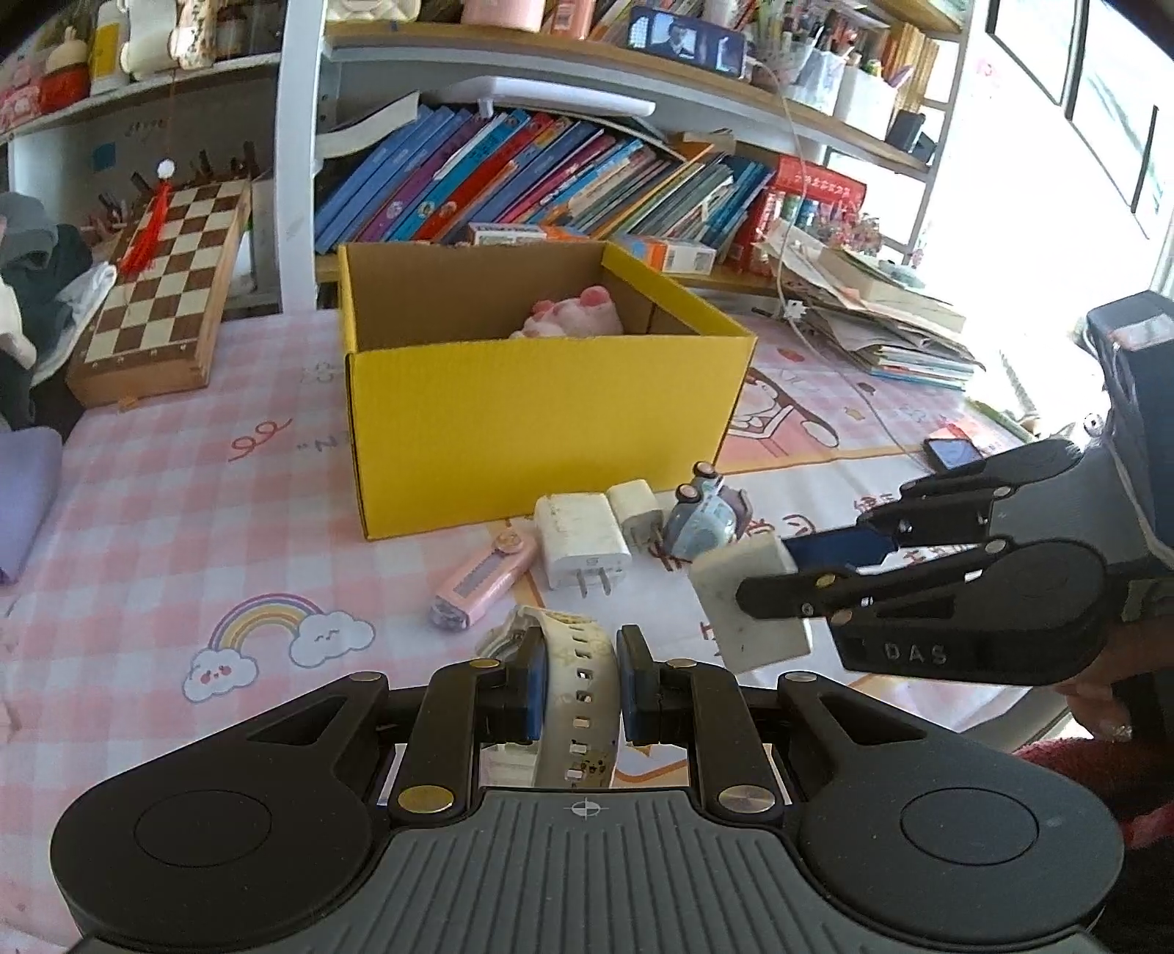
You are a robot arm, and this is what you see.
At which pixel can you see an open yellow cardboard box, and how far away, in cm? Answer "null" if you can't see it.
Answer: [535, 410], 28.7 centimeters
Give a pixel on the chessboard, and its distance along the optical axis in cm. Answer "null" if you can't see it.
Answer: [166, 287], 36.6 centimeters
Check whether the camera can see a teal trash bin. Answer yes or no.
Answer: no
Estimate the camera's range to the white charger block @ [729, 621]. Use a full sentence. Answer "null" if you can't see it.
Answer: In camera coordinates, the white charger block @ [729, 621] has a depth of 22.1 centimeters.
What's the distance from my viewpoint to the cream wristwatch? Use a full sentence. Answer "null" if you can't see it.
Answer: Along the camera's viewing axis, the cream wristwatch is 11.6 centimeters out.
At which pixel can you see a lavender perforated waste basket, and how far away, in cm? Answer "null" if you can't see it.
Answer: null
